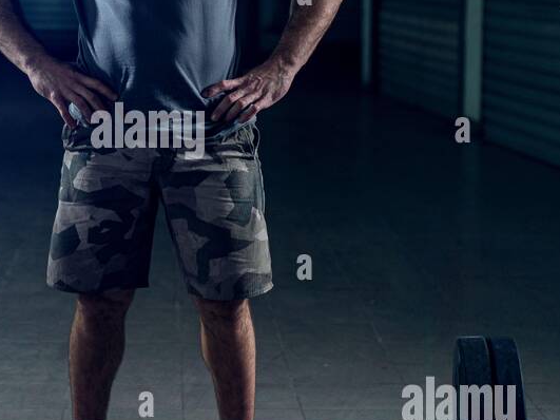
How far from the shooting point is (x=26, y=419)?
463 centimetres

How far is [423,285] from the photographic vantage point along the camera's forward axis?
22.2 ft

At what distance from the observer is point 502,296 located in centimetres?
660

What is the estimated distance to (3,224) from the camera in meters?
8.16

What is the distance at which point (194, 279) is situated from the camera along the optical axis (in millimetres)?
3596

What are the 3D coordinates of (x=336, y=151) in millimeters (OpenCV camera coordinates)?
(411, -426, 11576)

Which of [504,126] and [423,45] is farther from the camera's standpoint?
[423,45]

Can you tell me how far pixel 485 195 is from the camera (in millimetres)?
9525

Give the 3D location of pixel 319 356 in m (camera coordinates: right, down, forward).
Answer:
(0.13, 0.50, 5.52)

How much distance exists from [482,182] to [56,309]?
4.58m

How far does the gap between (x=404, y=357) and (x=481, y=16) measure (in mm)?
7752

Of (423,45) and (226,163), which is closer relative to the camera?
(226,163)

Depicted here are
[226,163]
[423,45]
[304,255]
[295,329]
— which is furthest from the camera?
[423,45]

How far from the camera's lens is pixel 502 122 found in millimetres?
12267

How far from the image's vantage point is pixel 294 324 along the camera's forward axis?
5996mm

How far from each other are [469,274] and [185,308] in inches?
57.2

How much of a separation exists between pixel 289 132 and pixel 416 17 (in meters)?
2.99

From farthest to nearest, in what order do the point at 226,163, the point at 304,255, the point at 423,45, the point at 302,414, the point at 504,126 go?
the point at 423,45 > the point at 504,126 > the point at 304,255 > the point at 302,414 > the point at 226,163

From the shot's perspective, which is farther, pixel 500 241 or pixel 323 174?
pixel 323 174

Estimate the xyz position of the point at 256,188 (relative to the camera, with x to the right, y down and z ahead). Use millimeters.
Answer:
(-54, -50, 3649)

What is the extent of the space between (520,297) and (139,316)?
5.24 feet

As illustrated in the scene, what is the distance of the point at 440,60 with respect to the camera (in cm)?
1422

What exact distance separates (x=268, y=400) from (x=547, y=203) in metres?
4.66
